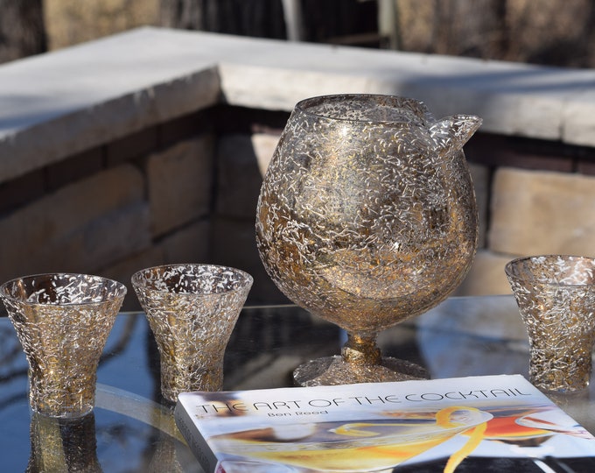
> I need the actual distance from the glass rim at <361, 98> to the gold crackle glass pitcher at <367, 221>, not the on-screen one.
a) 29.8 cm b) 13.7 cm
b
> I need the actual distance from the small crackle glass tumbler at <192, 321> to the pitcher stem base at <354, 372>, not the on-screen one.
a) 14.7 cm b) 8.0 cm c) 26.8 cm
a
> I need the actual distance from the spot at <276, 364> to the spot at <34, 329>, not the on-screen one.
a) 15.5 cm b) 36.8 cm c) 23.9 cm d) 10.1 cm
c
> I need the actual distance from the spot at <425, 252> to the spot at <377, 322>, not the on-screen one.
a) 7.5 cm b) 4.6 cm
a
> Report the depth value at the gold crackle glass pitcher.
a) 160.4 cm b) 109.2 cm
b
